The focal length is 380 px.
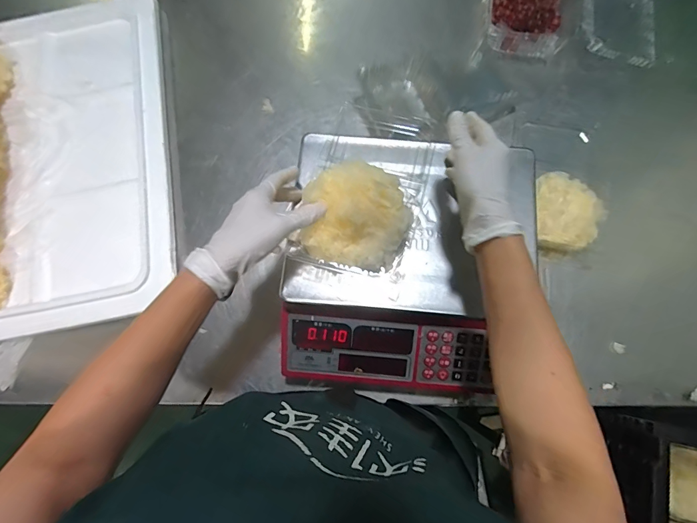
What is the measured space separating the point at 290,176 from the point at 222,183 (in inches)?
8.64

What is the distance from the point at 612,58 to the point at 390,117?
14.28 inches

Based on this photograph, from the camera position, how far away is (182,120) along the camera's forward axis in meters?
0.63

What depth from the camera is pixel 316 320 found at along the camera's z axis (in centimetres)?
46.3

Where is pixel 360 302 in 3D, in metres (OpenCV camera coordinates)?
(0.014, 0.048, 0.442)

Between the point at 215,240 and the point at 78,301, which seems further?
the point at 78,301

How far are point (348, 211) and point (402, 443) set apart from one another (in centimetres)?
23.0

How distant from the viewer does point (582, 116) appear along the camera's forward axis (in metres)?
0.60

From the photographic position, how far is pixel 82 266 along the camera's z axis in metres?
0.56

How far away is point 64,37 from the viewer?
0.68m

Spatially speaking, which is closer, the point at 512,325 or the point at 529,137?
the point at 512,325

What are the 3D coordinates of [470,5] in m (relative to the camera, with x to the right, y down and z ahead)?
(0.219, -0.460, 0.679)

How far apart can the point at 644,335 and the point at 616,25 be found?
49.3cm

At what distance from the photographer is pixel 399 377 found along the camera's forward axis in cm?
47.7

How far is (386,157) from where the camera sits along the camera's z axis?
47.7 centimetres

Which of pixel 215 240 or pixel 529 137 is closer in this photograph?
pixel 215 240

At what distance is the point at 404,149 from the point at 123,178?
0.43 m

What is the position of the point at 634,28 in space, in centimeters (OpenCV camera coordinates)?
(46.8, -38.1, 61.8)

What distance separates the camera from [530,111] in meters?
0.60

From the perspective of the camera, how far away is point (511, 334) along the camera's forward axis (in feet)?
1.05

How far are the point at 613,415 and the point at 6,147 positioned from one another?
98.5cm

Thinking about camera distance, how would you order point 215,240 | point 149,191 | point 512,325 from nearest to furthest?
point 512,325, point 215,240, point 149,191

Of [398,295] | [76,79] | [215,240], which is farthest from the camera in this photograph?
[76,79]
